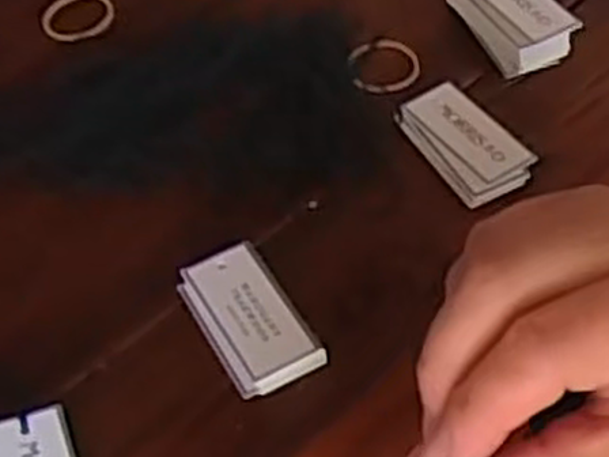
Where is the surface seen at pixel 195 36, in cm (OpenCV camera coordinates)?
(-4.7, -8.4, 48.8)

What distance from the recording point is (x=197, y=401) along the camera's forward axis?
1.212 feet

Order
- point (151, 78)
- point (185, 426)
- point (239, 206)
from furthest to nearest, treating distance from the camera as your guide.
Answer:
point (151, 78) > point (239, 206) > point (185, 426)

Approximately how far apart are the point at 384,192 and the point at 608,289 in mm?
188

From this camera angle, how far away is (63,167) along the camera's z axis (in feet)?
1.470

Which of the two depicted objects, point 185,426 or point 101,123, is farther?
point 101,123

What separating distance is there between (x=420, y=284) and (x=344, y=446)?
0.070 m

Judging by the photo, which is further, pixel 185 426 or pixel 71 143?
pixel 71 143

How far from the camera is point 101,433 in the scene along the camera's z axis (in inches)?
14.37

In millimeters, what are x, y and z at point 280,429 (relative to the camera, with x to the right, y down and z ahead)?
(-8, 67, 361)

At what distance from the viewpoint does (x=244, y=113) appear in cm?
45.9

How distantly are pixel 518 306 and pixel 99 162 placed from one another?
9.43 inches

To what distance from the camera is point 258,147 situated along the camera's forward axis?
17.59 inches

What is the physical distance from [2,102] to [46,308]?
11.0cm

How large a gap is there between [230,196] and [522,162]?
115mm

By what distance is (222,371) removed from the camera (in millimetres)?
375

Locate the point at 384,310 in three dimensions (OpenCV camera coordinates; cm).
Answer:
(2.9, 3.0, 38.6)

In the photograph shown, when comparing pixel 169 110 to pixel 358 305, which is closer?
pixel 358 305

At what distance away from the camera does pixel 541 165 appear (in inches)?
16.50

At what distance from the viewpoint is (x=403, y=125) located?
44.7 centimetres

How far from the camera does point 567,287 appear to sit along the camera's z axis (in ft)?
0.823

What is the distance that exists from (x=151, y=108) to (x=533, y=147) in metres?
0.160

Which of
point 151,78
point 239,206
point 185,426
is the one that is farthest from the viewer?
point 151,78
